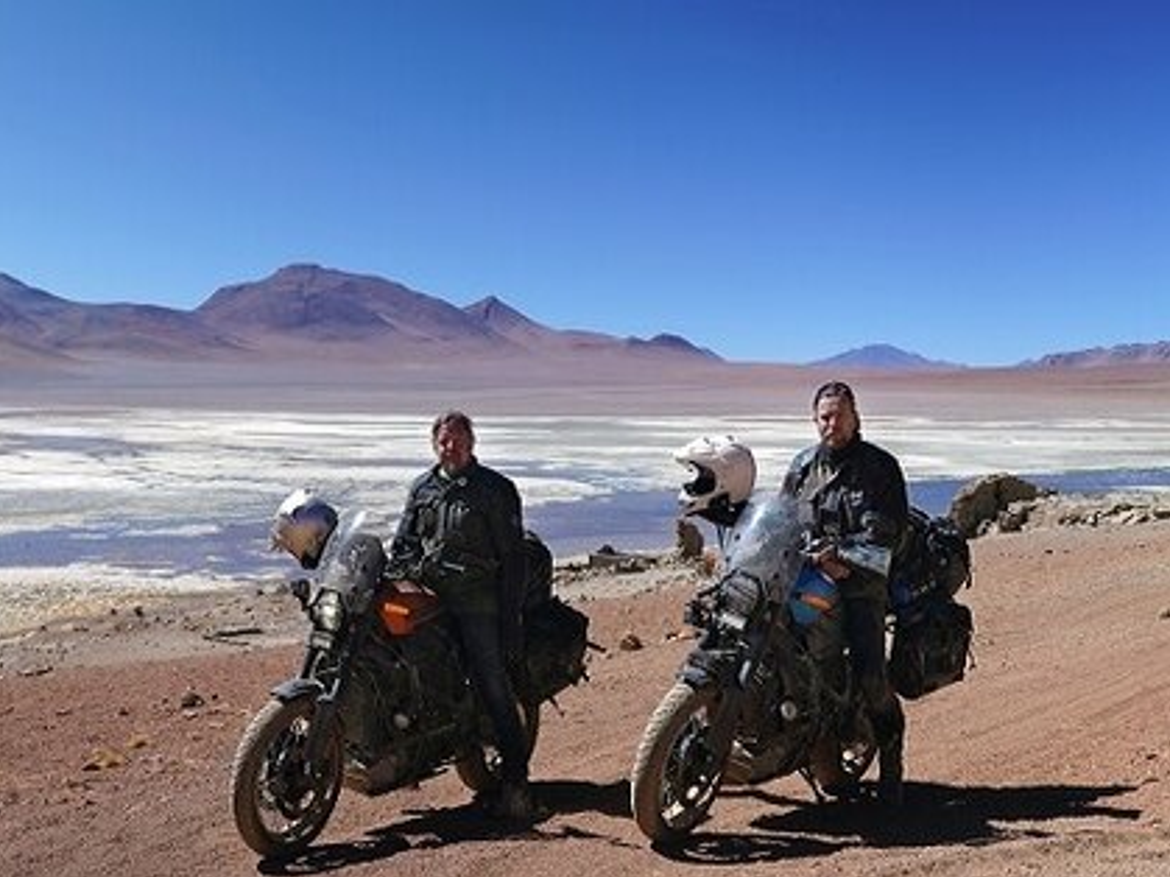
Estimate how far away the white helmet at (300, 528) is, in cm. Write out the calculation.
Edges: (318, 492), (285, 554)
Physical span ≈ 25.7 cm
Span in pixels = √((318 − 285)² + (554 − 492)²) = 70 px
Focal length ≈ 1680 px
Depth = focal length × physical span ÷ span in pixels = 1680 × 25.7 ÷ 70 = 616.8 cm
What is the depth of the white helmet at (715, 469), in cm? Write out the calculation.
Edges: (674, 459), (755, 459)
Physical span ≈ 29.3 cm
Span in pixels = 755 − 674 = 81 px
Depth = focal length × physical span ÷ span in pixels = 1680 × 29.3 ÷ 81 = 607.7 cm
